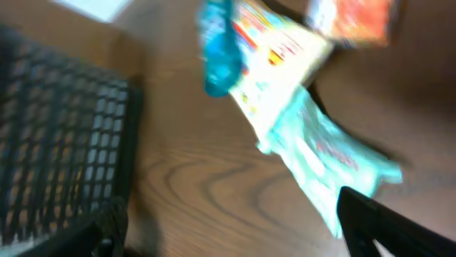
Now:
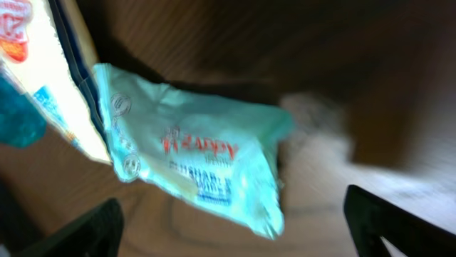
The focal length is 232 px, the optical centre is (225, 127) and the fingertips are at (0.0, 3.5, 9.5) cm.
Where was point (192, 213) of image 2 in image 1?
[292, 194]
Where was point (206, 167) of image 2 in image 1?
[336, 166]
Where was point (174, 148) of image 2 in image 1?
[321, 148]
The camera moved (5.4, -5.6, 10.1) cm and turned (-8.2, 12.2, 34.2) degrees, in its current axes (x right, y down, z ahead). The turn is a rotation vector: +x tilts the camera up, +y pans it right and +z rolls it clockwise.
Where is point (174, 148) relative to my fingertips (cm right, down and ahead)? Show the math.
Same point in image 1: (321, 148)
Lens distortion: small
With the camera's turn undone = (321, 148) rotated by (8.2, -12.2, -34.2) degrees = (257, 75)
Parallax in x = 257 - 174 = 83 px
Pixels from centre = 257 - 225 = 32 px
Depth = (focal length * move right - pixels from centre * move ahead) / parallax = (232 * 5.4 - 32 * 10.1) / 83 = (1252.8 - 323.2) / 83 = 929.6 / 83 = 11.2 cm
Right of the camera = (x - centre x) * depth / focal length = (174 - 225) * 11.2 / 232 = -2.5 cm
Down from the camera = (y - centre y) * depth / focal length = (148 - 127) * 11.2 / 232 = 1.0 cm
Offset = (right, down, depth) - fingertips = (-2.5, 1.0, 11.2) - (0.0, 3.5, 9.5) = (-2.5, -2.5, 1.7) cm
Between the fingers? no
